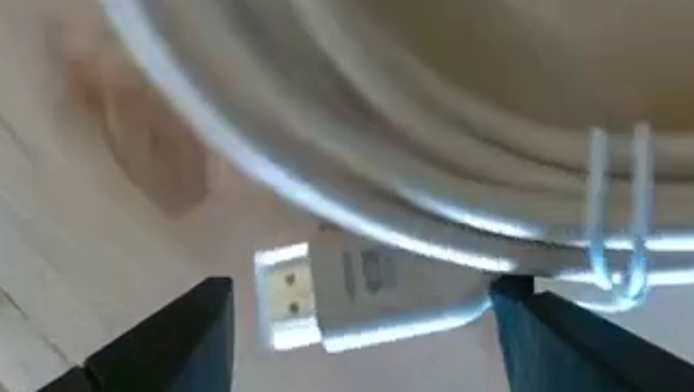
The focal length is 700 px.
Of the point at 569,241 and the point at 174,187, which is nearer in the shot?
the point at 569,241

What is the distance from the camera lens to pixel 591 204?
9.8 centimetres

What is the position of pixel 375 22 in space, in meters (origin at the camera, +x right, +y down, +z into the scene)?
(0.004, -0.026, 0.104)

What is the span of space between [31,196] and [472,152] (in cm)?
7.9

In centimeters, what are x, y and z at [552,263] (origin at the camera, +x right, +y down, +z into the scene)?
(2.9, 1.0, 10.2)

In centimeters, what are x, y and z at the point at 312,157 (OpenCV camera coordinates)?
(-0.5, -0.6, 10.3)

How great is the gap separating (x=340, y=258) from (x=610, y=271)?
41mm

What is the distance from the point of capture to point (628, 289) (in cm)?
10.3

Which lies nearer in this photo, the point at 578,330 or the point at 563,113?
the point at 578,330

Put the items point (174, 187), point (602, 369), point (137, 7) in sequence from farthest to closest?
point (174, 187)
point (137, 7)
point (602, 369)

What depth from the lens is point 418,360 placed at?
0.13m

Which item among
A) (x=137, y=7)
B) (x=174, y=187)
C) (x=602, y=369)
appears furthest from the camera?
(x=174, y=187)

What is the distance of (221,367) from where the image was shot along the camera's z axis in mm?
92

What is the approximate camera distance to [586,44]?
10.6 centimetres

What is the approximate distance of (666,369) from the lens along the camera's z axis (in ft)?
0.25

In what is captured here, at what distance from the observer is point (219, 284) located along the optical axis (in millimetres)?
103

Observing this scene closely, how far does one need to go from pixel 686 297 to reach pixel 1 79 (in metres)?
0.12

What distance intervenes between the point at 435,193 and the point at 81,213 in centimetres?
6.5

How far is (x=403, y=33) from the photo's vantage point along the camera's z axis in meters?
0.11

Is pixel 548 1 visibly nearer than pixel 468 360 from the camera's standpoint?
Yes

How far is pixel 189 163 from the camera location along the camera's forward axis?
4.69 inches

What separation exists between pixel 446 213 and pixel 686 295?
0.150ft

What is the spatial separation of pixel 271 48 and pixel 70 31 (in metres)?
0.04
